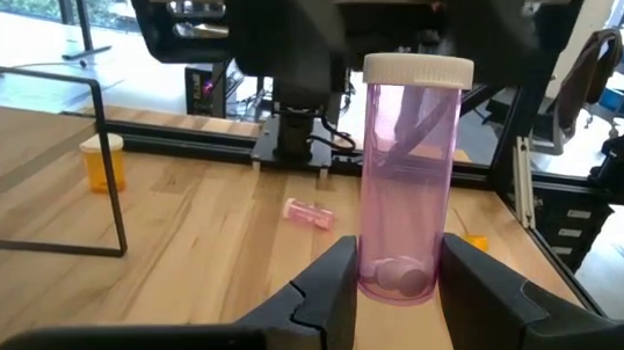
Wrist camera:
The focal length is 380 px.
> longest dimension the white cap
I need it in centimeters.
2.4
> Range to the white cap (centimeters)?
8.2
